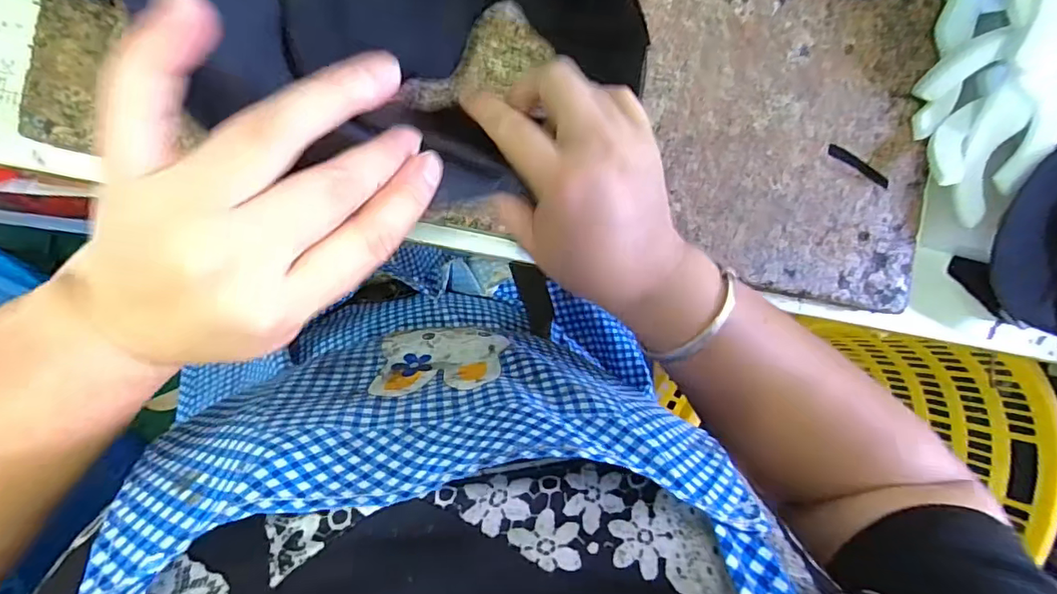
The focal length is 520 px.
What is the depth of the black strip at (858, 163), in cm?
38.4
